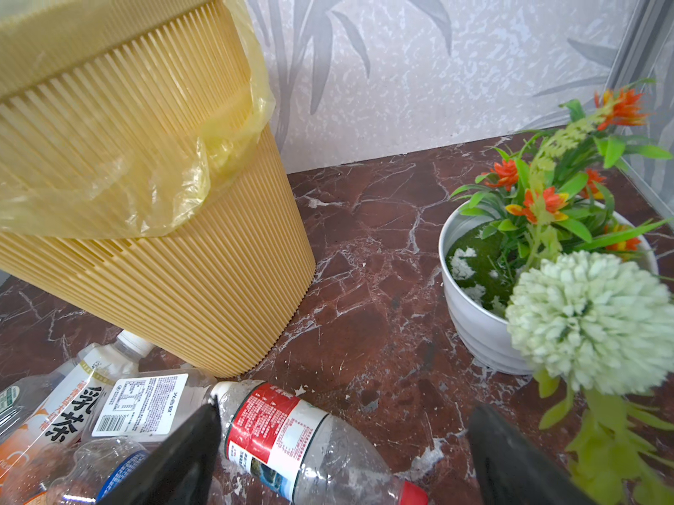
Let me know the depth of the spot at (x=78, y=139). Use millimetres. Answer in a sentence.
In camera coordinates, the spot at (x=78, y=139) has a depth of 144 mm.
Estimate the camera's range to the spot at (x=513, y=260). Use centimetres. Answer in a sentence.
The depth of the spot at (x=513, y=260) is 22.7 cm.
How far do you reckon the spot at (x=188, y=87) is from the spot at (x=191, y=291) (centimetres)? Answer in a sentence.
distance from the spot at (x=188, y=87) to the spot at (x=191, y=291) is roughly 13.7 cm
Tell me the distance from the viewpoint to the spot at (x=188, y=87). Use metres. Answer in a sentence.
Seen from the camera, the spot at (x=188, y=87) lies at a depth of 0.182 m.
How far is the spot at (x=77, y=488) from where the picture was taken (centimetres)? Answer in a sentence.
From the lens, the spot at (x=77, y=488) is about 22.6 cm away.
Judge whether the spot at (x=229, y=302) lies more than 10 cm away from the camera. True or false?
true
